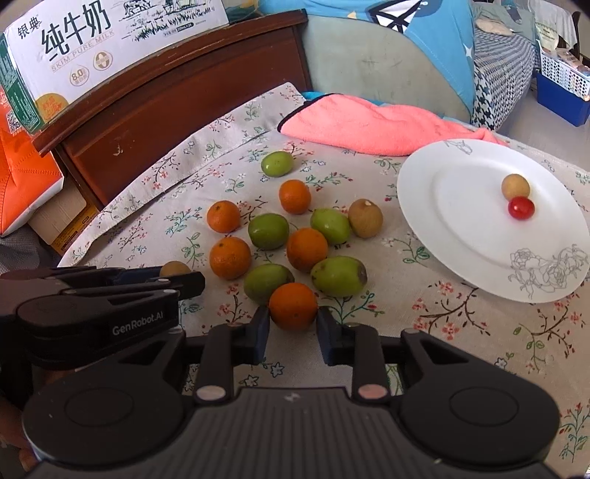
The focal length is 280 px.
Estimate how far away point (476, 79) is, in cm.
31.5
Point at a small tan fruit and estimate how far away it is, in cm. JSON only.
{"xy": [516, 187], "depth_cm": 18.1}
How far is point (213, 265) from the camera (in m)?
0.21
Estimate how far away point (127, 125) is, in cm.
31.0
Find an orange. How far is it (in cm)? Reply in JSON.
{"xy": [293, 305], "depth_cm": 14.0}
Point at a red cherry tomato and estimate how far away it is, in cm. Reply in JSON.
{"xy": [521, 207], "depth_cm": 17.3}
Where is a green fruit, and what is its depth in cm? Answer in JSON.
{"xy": [266, 280], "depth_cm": 18.5}
